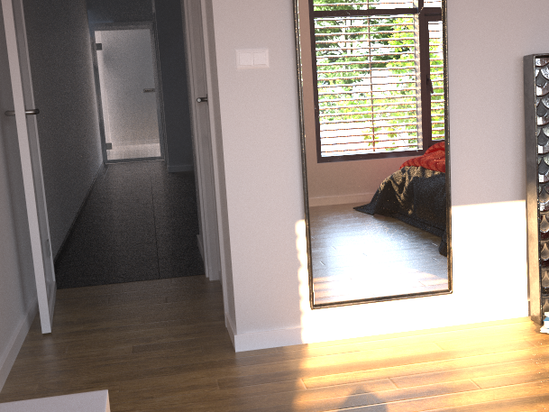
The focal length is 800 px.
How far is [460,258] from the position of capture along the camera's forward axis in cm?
370

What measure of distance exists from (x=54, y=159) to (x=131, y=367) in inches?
119

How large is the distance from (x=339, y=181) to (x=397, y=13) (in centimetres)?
77

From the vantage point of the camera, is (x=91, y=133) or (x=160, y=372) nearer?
(x=160, y=372)

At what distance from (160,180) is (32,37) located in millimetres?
4649

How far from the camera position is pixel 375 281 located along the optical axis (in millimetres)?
3628

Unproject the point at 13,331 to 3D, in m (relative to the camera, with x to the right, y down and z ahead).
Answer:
(-1.21, 0.59, 3.79)

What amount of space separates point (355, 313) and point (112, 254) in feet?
8.76

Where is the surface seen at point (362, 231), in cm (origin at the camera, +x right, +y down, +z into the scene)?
(40, 11, 358)

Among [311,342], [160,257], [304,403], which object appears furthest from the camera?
[160,257]

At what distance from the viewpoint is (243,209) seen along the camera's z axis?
3497 mm

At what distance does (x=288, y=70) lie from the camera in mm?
3439

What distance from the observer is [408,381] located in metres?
3.09

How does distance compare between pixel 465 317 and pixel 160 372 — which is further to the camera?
pixel 465 317

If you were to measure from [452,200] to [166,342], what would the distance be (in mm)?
1496

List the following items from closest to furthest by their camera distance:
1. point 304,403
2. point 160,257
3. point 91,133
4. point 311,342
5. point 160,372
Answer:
1. point 304,403
2. point 160,372
3. point 311,342
4. point 160,257
5. point 91,133

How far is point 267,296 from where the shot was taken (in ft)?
11.7

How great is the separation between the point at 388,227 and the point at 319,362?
2.29ft

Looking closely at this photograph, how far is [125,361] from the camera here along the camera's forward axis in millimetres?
3549

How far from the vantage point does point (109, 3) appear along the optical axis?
12243mm

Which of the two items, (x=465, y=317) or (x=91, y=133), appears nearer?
(x=465, y=317)

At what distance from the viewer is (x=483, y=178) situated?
3.66 m

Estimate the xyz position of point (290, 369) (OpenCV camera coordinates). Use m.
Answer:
(0.07, 0.68, 3.32)
